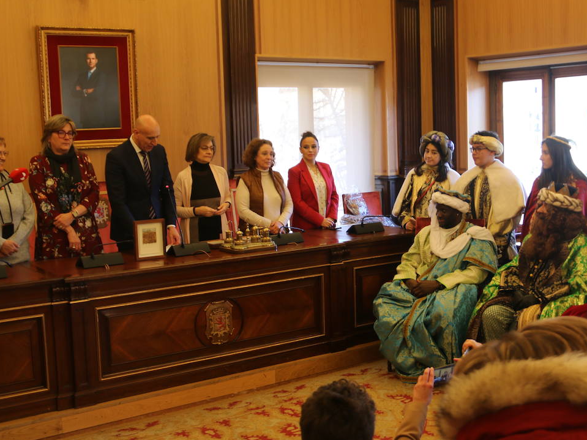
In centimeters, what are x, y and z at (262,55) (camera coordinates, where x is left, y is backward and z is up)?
(30, -737, 157)

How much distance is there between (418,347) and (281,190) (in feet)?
5.37

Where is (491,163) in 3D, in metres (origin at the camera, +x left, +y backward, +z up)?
(-1.47, -5.68, 0.42)

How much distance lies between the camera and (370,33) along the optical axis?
796cm

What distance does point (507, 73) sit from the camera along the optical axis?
804 cm

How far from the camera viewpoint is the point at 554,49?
7.29m

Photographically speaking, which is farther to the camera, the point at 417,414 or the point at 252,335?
the point at 252,335

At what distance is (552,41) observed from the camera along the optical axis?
7283 millimetres

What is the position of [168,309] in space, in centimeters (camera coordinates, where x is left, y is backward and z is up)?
(75, -464, -54)

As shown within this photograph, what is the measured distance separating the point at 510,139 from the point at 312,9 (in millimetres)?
2510

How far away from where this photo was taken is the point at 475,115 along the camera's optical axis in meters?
8.09

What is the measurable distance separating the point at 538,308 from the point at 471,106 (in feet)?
12.9

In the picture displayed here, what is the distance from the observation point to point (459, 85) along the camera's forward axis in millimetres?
8012

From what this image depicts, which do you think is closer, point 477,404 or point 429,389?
point 477,404

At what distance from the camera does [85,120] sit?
657 centimetres

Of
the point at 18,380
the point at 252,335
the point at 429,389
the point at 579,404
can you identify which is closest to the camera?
the point at 579,404

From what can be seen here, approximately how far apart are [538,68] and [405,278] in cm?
359

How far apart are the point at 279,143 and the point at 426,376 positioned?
585 cm

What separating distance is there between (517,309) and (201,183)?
2369 millimetres

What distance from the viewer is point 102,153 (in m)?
6.71

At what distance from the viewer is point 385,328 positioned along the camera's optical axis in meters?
5.05

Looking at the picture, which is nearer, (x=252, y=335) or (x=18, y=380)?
(x=18, y=380)

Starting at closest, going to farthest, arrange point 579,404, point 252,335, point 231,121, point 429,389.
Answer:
point 579,404 → point 429,389 → point 252,335 → point 231,121
